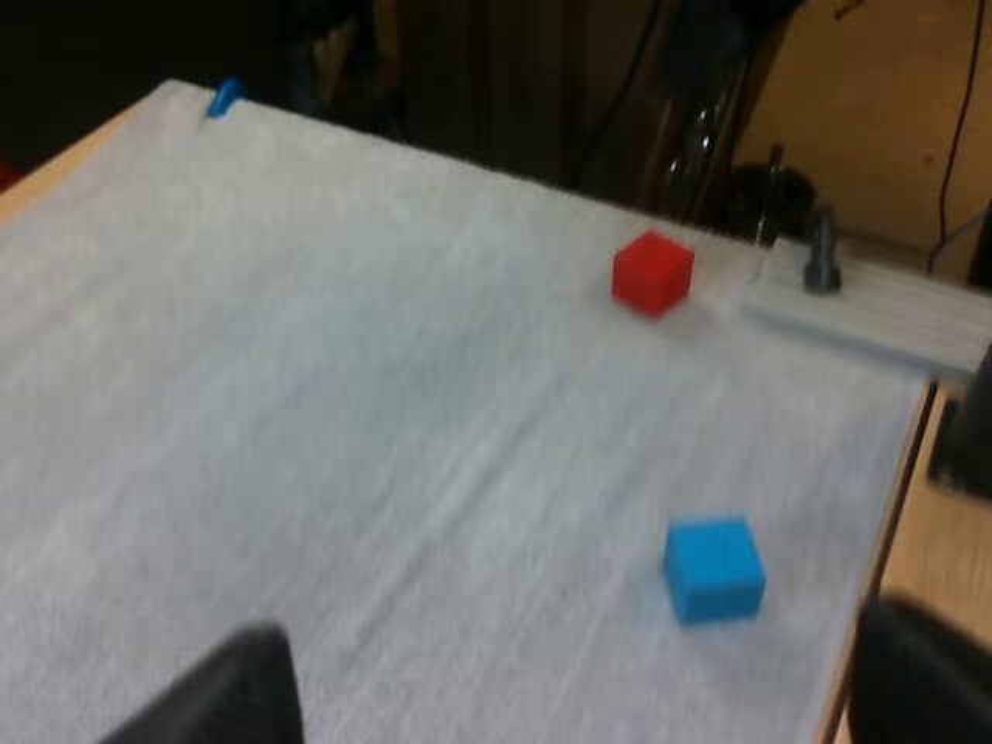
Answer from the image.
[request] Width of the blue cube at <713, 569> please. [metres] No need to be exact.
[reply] 0.05 m
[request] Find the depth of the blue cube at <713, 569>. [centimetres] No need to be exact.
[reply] 43 cm
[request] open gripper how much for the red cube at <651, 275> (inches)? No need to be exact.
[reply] 2 in
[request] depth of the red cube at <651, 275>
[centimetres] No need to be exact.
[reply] 55 cm
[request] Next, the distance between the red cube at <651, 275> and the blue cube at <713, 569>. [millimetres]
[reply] 192 mm
